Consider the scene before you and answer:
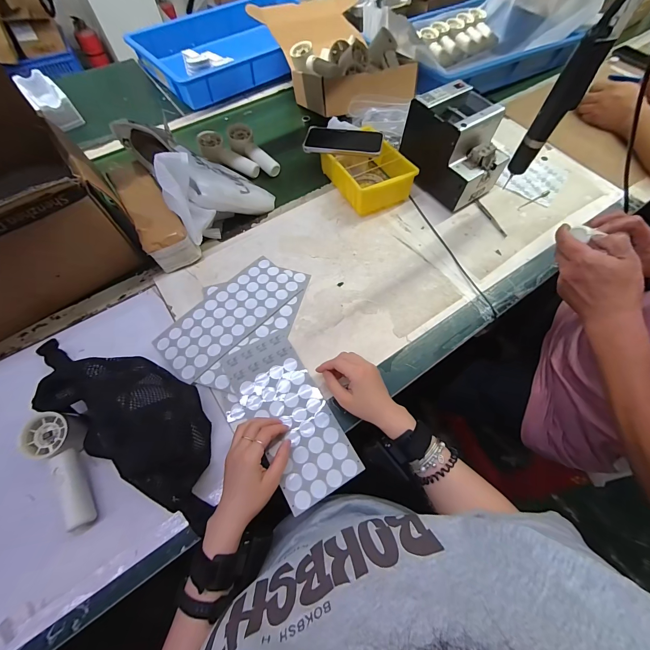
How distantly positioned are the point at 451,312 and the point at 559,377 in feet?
0.844

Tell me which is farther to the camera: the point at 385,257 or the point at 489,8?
the point at 489,8

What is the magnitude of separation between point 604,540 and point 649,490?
2.867 ft

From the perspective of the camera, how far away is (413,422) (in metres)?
0.414

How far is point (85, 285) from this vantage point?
545 mm

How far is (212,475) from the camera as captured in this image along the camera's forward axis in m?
0.409

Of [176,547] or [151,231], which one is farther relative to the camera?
[151,231]

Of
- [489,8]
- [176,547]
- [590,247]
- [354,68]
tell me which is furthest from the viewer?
[489,8]

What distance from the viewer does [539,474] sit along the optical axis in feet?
3.363

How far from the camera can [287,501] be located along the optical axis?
398 mm

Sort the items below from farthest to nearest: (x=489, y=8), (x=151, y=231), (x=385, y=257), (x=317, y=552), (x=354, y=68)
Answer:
(x=489, y=8) > (x=354, y=68) > (x=385, y=257) > (x=151, y=231) > (x=317, y=552)

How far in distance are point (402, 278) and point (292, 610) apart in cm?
48.1

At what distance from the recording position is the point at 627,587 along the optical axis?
0.169m

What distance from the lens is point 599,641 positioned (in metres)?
0.152

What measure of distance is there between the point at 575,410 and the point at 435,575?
463 mm

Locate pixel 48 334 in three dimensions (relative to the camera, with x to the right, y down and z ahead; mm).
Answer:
(-461, 16, 501)

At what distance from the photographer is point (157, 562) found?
1.203ft

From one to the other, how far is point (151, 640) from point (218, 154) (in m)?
0.821

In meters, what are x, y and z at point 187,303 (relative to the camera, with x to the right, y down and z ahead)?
(-0.244, -0.038, 0.534)

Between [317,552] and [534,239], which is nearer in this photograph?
[317,552]

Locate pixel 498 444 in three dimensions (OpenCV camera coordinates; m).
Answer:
(0.610, 0.420, 1.058)

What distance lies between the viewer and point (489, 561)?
0.221 metres

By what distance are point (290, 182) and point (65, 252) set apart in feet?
1.479
